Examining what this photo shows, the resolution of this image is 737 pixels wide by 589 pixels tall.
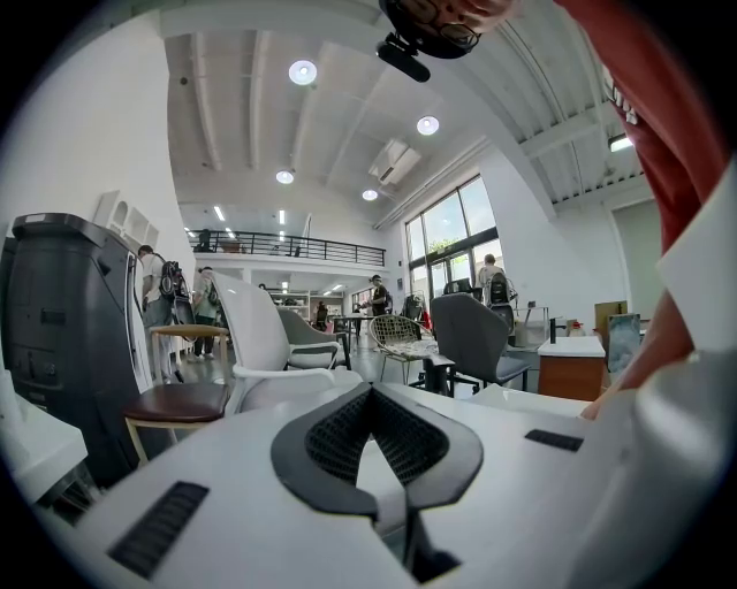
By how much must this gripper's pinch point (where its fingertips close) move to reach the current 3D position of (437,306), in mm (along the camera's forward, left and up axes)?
(790, -375, -6)

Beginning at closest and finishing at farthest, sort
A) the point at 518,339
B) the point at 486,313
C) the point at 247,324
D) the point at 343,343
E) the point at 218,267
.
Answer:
1. the point at 247,324
2. the point at 486,313
3. the point at 343,343
4. the point at 518,339
5. the point at 218,267

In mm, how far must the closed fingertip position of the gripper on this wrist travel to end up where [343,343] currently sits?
1098

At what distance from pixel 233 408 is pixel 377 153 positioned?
238.15 inches

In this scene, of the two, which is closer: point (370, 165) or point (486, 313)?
point (486, 313)

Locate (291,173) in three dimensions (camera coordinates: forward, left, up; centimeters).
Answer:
(441.1, 229.4, 377.9)

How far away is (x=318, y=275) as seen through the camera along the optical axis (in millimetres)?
6008

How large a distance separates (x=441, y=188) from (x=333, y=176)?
355.7cm

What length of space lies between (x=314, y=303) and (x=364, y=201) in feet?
14.34

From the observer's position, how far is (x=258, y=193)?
4752 mm

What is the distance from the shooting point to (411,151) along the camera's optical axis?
12.517 ft

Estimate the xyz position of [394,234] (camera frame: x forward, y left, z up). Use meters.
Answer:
(6.271, -1.049, 2.338)

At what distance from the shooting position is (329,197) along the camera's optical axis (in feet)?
18.84

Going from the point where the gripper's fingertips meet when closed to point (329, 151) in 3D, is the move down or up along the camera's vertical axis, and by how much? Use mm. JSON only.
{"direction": "up", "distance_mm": 4402}

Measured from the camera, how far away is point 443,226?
4.64m

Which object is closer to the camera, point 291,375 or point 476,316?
point 291,375

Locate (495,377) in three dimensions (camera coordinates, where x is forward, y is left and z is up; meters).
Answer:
(0.619, -0.572, -0.366)

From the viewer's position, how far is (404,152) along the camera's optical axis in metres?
3.78

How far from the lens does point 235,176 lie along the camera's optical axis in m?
4.27

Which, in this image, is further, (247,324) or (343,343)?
(343,343)

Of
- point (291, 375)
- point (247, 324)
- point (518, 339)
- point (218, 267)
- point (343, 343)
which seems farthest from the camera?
point (218, 267)

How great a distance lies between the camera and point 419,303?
499.5 centimetres

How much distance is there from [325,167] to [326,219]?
178.2 cm

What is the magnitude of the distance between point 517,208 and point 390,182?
397.6cm

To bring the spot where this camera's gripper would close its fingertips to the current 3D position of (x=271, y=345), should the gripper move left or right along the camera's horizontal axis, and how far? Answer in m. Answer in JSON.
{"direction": "left", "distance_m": 0.429}

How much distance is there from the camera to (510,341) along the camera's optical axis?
277.6 cm

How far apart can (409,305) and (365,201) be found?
4.39 m
